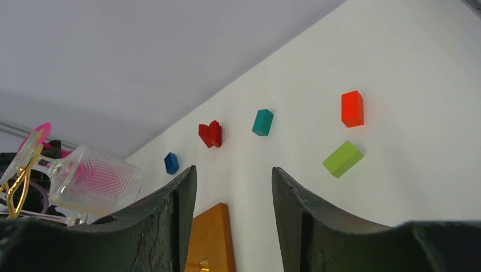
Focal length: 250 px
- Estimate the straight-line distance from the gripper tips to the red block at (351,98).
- Approx. 30.0 cm.
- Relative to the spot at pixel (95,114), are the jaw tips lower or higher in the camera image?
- Lower.
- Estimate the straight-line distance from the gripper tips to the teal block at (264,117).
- Approx. 36.1 cm.
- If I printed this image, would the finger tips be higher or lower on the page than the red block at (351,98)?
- Lower.
